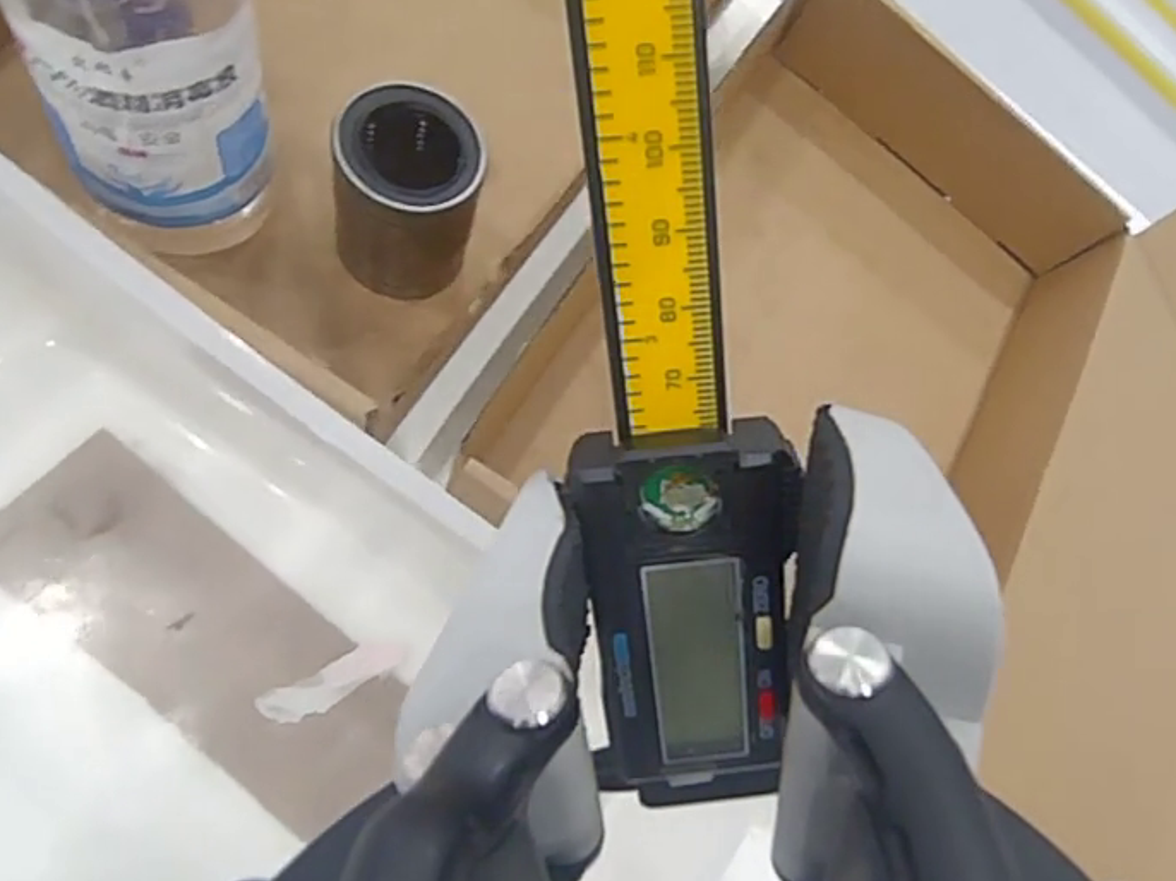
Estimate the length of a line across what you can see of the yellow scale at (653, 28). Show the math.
True size ≈ 1.6 cm
Edge pixels: (573, 36), (703, 24)
Apparent size = √((703 - 573)² + (36 - 24)²) = 131 px
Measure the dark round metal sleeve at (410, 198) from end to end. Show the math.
True size ≈ 7.8 cm
Edge pixels: (405, 84), (415, 298)
Apparent size = √((415 - 405)² + (298 - 84)²) = 214 px
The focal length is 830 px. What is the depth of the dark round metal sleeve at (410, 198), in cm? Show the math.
Depth = focal length · true size / apparent size = 830 · 7.8 / 214 = 30.3 cm
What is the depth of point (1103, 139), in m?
1.876
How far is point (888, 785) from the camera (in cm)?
7.6
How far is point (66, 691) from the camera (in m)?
0.263
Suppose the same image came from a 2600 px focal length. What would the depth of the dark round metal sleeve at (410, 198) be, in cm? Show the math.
Depth = focal length · true size / apparent size = 2600 · 7.8 / 214 = 94.8 cm
